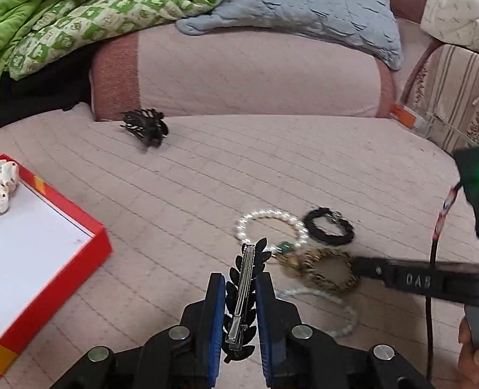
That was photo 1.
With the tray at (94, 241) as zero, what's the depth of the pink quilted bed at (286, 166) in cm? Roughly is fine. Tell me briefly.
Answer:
The gap is 19 cm.
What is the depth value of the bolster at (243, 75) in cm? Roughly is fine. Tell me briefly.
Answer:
The depth is 51 cm.
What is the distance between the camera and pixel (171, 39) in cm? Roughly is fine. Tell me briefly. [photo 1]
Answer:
I'd say 45 cm.
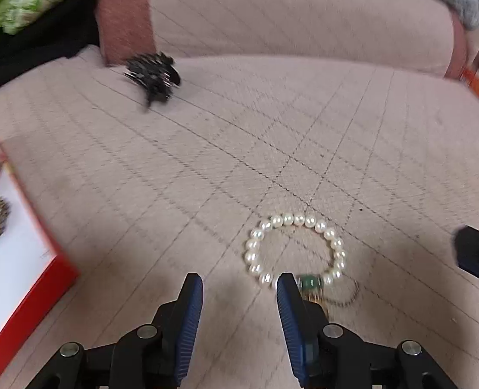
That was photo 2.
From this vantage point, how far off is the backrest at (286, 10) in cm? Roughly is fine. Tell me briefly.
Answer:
That's 35 cm.
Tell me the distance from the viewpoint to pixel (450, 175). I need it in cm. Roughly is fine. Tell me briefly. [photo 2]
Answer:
About 25 cm from the camera.
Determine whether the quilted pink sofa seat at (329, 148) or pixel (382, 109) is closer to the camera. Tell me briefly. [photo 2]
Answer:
The quilted pink sofa seat at (329, 148) is nearer.
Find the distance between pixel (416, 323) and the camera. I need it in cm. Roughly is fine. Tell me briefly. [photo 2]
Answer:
Close to 15 cm.
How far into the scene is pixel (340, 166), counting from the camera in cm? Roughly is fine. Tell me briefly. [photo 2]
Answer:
About 24 cm from the camera.
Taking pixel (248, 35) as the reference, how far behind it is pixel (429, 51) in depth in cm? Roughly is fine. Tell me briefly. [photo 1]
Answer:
The gap is 9 cm.
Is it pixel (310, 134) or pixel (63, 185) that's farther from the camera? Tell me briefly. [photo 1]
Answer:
Pixel (310, 134).
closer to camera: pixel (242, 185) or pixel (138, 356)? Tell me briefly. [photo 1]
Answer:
Pixel (138, 356) sits closer.
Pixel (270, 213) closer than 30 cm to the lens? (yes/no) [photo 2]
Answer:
yes
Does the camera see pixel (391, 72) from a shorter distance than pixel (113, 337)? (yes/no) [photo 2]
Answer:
no
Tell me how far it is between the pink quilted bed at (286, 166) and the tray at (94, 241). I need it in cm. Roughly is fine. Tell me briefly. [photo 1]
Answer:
Just about 27 cm.
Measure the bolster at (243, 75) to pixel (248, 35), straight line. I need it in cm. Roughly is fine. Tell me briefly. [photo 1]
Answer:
Around 9 cm.
